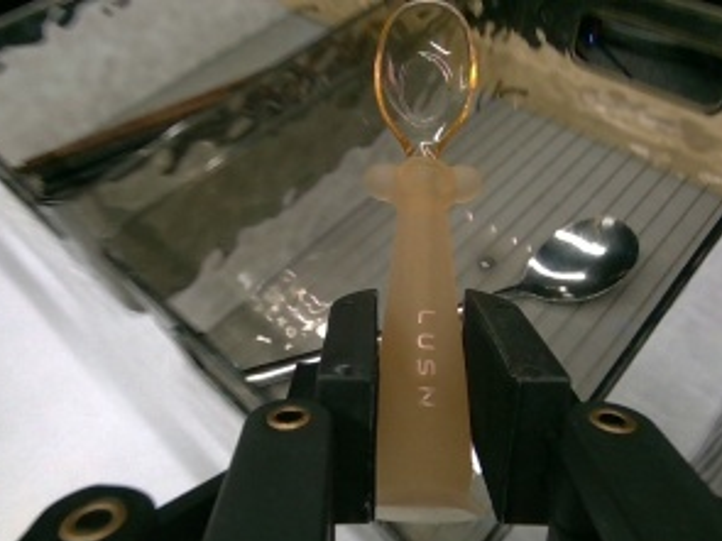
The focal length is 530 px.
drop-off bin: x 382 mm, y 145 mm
What is the distance between the camera and the shiny metal spoon @ (578, 260)? Tell me briefly.
Close to 22.7 centimeters.
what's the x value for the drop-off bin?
382 mm
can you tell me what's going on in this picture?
a black gripper is holding a peach-handled spoon with a clear tip above a see-through tray that has a shiny metal spoon in it.
The shiny metal spoon @ (578, 260) width? Tell me briefly.
About 3.3 centimeters.
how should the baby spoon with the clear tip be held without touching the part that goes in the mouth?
hold it by the peach-coloured handle and keep clear of the see-through tip.
What is the real-world size of the shiny metal spoon @ (578, 260) at its longest? Answer in a sentence.
It's about 4.8 centimeters long.
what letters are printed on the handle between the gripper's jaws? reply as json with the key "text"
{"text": "LUSN"}
